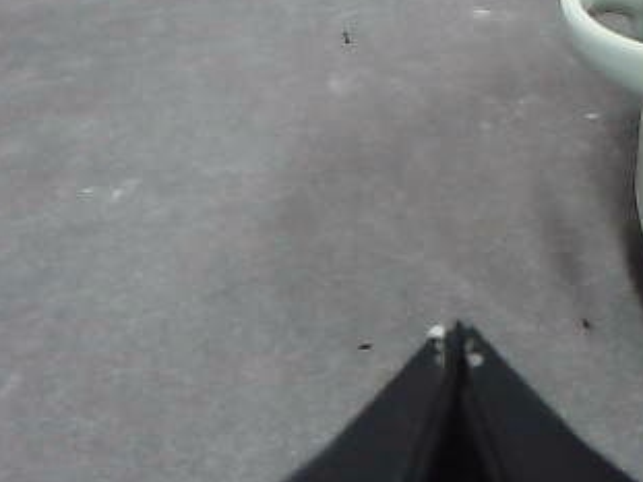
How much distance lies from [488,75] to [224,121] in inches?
5.11

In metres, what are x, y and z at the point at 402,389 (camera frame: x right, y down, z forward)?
(0.009, 0.017, 0.111)

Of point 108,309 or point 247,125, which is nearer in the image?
point 108,309

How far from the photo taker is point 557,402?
28.1 cm

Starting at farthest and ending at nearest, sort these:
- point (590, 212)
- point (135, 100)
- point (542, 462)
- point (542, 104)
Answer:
point (135, 100), point (542, 104), point (590, 212), point (542, 462)

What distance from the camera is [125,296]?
14.08 inches

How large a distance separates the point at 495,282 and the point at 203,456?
113 millimetres

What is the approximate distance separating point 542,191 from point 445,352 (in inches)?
10.18

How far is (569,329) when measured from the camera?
304 mm

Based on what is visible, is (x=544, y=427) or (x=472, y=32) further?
(x=472, y=32)

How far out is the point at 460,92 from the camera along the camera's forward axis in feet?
1.461

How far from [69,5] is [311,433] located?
1.334ft

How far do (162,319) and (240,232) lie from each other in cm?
5.2

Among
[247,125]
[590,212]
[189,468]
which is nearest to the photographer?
[189,468]

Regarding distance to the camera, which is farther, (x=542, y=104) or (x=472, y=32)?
(x=472, y=32)

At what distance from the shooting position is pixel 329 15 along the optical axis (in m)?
0.539

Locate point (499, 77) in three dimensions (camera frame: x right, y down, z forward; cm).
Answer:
(8.7, -8.0, 45.1)

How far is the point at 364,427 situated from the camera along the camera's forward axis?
4.02 inches

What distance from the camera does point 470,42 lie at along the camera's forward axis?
0.486 m

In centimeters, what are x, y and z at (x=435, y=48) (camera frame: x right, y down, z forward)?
(5.9, -10.1, 48.7)

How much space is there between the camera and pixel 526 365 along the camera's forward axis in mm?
296

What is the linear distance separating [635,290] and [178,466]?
157 mm

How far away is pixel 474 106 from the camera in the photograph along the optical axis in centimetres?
43.2
